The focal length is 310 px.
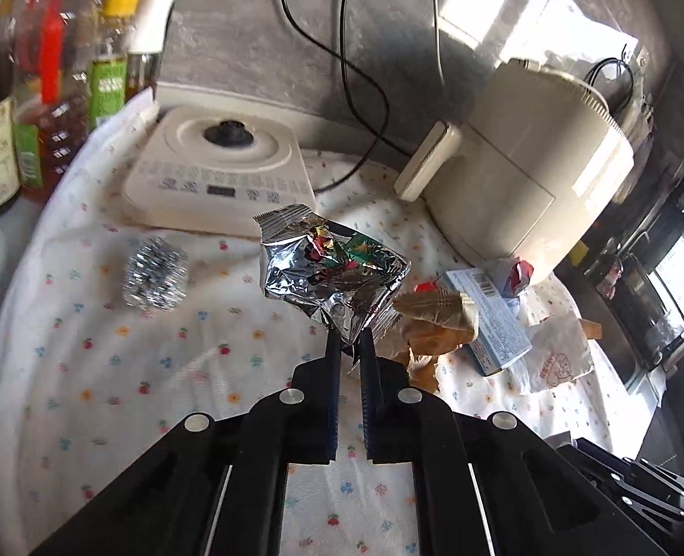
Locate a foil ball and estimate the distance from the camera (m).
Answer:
(156,278), 0.151 m

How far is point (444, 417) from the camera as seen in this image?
70 mm

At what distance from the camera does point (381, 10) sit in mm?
284

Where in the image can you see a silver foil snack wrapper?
[328,275]

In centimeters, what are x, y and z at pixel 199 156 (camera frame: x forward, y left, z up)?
(25.2, 13.6, 11.3)

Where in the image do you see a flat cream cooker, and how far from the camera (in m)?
(220, 176), 0.245 m

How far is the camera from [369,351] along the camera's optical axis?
104 mm

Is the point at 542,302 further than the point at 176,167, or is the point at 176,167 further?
the point at 542,302

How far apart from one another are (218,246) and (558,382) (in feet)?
1.12

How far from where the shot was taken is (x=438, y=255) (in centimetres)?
33.5

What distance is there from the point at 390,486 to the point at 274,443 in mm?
131

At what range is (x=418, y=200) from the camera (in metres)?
0.40

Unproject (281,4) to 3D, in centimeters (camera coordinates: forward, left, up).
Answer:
(25.7, 7.7, 33.3)

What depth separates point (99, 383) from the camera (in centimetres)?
12.3

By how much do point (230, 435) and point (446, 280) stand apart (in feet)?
0.80

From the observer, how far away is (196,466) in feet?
0.18

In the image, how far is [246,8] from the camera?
9.83 inches

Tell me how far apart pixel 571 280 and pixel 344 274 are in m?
0.74

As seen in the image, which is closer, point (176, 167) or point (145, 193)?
point (145, 193)

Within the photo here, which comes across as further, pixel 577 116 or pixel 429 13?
pixel 429 13
